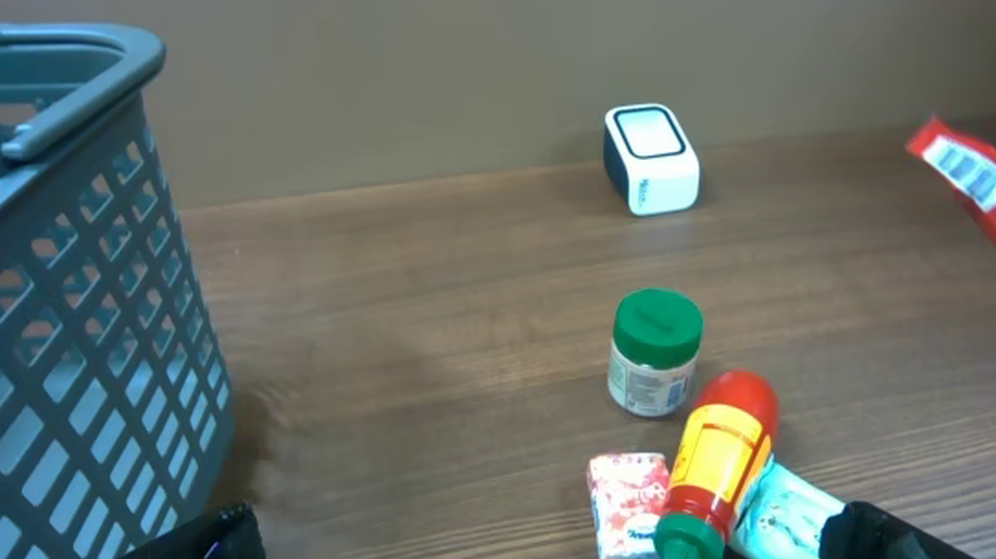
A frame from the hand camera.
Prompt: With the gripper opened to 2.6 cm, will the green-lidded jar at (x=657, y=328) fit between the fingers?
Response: No.

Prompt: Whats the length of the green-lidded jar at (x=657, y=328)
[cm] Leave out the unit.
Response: 9.8

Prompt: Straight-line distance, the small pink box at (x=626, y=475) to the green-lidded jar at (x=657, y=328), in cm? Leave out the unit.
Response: 10.8

